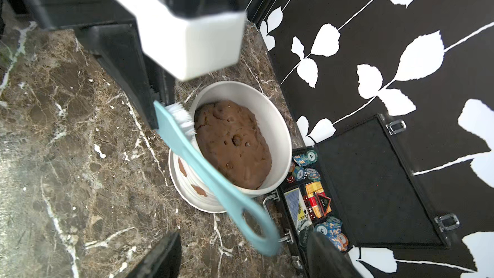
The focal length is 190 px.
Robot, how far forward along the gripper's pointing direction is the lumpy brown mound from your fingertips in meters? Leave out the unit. 0.248
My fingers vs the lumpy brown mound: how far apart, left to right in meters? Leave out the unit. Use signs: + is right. -0.021
